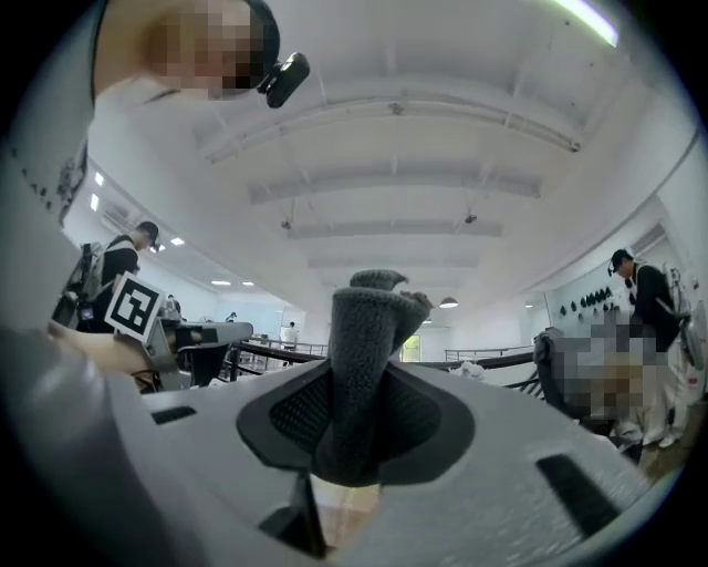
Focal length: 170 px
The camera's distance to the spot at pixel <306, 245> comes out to 16 ft.
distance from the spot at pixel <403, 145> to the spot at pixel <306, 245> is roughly 12 ft
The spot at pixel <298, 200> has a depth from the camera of 10 ft.
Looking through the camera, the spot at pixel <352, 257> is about 17 ft away.
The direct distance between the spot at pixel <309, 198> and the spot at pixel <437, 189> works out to 8 ft.
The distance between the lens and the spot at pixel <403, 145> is 7 ft.
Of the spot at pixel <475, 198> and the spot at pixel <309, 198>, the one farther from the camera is the spot at pixel <309, 198>.
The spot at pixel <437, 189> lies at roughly 9 ft from the camera.
